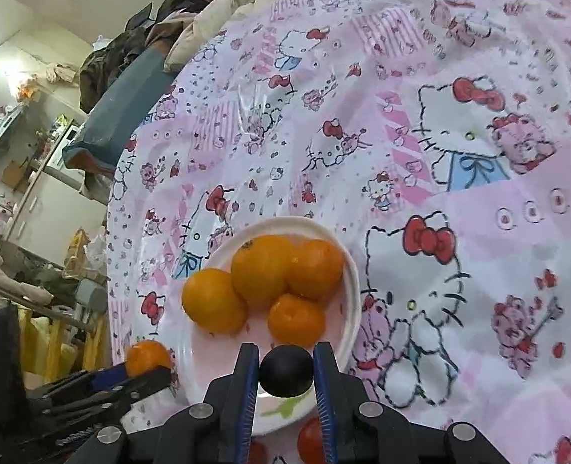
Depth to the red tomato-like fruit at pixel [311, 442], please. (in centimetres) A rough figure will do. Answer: roughly 17 cm
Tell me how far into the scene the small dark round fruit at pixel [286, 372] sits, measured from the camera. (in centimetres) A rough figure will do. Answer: roughly 11 cm
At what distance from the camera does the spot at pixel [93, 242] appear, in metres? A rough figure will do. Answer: roughly 1.80 m
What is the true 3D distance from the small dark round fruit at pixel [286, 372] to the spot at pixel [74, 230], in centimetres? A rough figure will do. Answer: roughly 265 cm
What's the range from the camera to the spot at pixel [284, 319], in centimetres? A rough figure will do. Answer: roughly 23 cm
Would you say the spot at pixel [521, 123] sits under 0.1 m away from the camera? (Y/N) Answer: N
